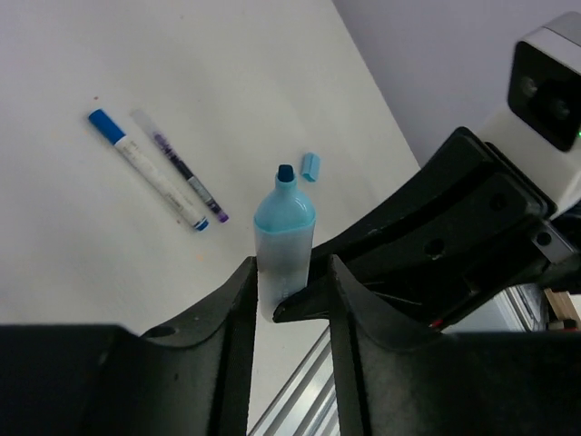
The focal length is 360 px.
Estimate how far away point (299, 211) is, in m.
0.125
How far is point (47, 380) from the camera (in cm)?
3.1
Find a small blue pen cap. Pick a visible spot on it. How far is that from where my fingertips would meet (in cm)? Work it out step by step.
Where the fingertips would meet: pixel (291, 264), depth: about 14.9 cm
Small blue pen cap: pixel (100, 118), depth: about 31.7 cm
Ahead = object depth - fingertip depth = 31.7 - 14.9 = 16.8 cm
Right of the fingertips: about -17.4 cm
Down from the fingertips: about -10.9 cm
Total distance = sqrt(ahead^2 + right^2 + down^2) = sqrt(16.8^2 + (-17.4)^2 + (-10.9)^2) = 26.5 cm
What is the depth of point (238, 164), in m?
0.426
